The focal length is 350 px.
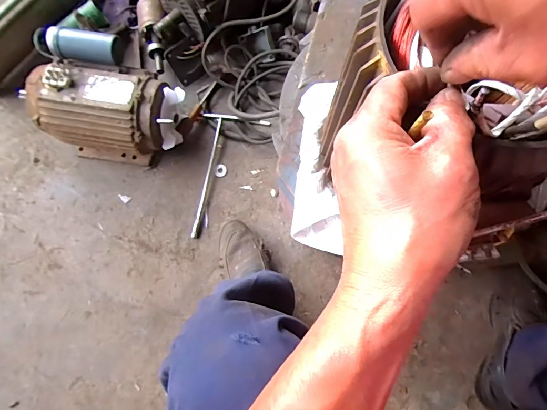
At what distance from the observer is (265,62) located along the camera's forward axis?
2.725 feet

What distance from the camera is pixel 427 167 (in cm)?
16.0

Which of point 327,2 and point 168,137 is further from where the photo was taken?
point 168,137

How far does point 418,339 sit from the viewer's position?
707mm

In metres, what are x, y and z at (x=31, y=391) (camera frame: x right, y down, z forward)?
(-0.461, 0.357, 0.673)

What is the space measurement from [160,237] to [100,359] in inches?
10.27

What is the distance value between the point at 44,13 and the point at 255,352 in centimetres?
91.6

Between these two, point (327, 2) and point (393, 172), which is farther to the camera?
point (327, 2)

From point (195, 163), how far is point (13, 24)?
0.48 m

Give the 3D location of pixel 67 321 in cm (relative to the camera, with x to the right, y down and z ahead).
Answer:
(-41.2, 23.4, 70.6)

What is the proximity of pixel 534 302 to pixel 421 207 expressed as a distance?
0.72m

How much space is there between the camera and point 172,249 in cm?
74.5

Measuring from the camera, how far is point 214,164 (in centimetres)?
79.0

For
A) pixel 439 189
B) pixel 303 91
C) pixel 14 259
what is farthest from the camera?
pixel 14 259

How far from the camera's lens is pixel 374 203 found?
0.17 m

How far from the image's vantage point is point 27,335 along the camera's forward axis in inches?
27.12

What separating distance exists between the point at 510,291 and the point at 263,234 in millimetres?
504

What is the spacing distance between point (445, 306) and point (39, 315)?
818 mm

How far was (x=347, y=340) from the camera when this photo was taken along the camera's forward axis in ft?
0.55

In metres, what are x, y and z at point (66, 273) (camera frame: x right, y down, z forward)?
(-0.424, 0.140, 0.720)

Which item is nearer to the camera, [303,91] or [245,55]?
[303,91]

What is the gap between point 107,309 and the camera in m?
0.70

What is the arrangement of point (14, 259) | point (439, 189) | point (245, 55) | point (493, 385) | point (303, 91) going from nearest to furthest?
1. point (439, 189)
2. point (303, 91)
3. point (493, 385)
4. point (14, 259)
5. point (245, 55)
